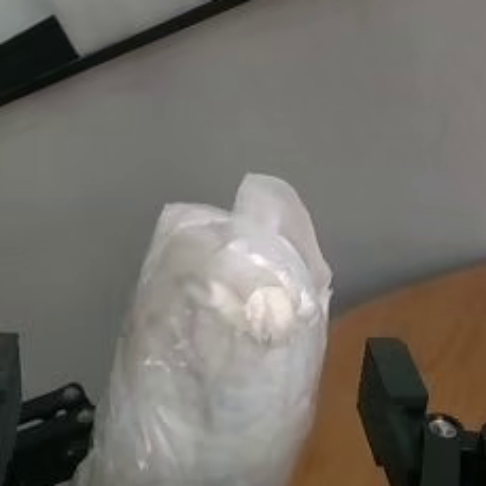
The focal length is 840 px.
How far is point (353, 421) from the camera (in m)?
0.511
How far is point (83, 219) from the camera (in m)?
0.941
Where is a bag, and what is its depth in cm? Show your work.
Location: (213, 357)
Opposite edges: (116, 338), (315, 406)
Size in pixels = √((315 - 116)² + (406 - 338)²) = 210 px
Actual size ≈ 4.7 cm
Depth = focal length · actual size / size in pixels = 840 · 4.7 / 210 = 18.8 cm
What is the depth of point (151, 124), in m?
0.772
